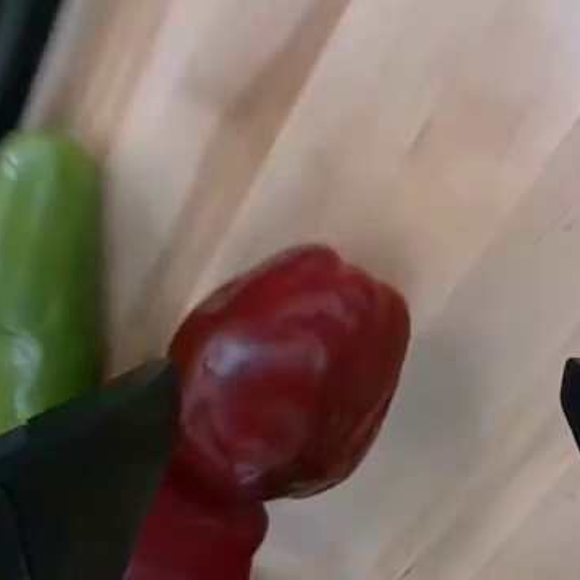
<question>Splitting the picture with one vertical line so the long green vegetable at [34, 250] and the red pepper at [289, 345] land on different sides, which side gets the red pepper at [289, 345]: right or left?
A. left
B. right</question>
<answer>B.</answer>
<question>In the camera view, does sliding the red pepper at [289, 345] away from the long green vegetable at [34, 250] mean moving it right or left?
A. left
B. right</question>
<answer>B.</answer>
